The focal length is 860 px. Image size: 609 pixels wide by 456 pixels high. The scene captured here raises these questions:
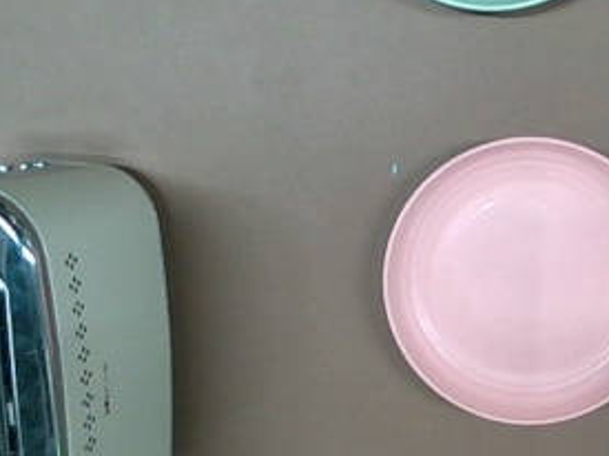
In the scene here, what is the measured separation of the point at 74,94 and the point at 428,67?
0.814 ft

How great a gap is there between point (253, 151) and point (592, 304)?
260 mm

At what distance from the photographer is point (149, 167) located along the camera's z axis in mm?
636

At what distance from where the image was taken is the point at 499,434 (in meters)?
0.604

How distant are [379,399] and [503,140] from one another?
0.678ft

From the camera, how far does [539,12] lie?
1.856 feet

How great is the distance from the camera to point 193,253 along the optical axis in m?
0.637

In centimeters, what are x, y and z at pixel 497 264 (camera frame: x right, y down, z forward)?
(13.5, 2.6, 58.9)

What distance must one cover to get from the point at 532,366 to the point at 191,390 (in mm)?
250

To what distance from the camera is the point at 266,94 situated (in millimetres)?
612

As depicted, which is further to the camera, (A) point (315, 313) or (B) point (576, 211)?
(A) point (315, 313)

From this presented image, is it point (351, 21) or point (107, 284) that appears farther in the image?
point (351, 21)

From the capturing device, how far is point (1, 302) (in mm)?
479

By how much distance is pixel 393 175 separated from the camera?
600mm

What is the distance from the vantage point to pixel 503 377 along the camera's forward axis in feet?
1.947

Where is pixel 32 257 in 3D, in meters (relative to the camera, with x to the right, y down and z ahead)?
(-0.137, 0.016, 0.472)

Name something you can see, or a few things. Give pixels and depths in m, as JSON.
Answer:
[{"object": "pink plate", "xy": [532, 280], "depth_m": 0.584}]

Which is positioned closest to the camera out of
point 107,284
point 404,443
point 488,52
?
point 107,284
